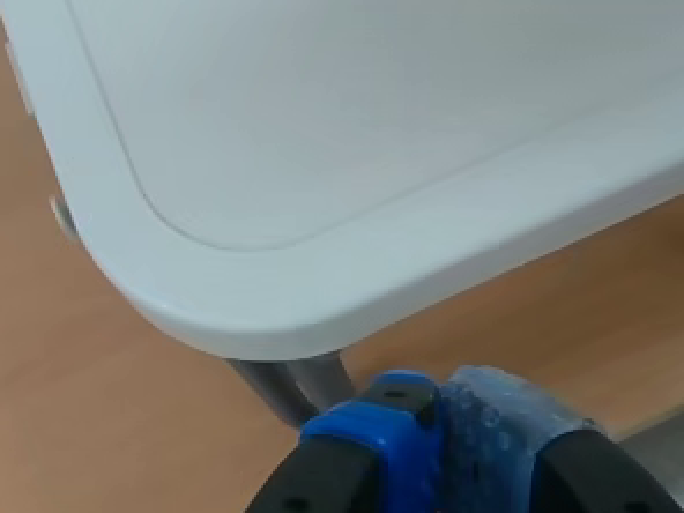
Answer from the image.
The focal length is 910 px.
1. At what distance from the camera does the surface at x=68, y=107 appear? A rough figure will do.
Depth: 28 cm.
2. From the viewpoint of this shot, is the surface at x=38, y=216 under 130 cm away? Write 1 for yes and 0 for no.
1
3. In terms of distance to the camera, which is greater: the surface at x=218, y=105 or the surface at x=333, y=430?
the surface at x=218, y=105
